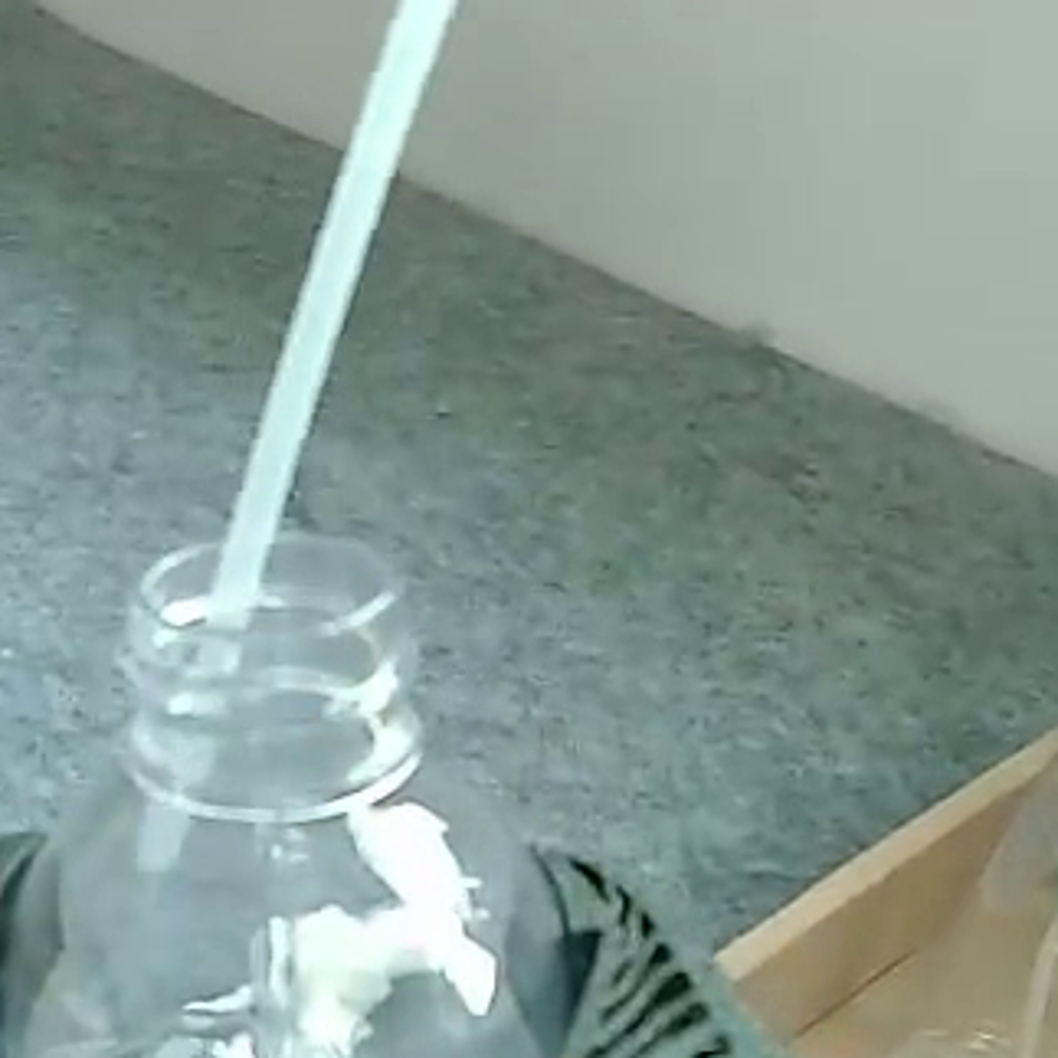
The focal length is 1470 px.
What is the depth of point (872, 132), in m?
0.444
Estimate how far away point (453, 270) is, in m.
0.511
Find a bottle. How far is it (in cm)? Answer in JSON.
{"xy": [283, 971], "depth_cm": 10.8}
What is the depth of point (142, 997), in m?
0.108
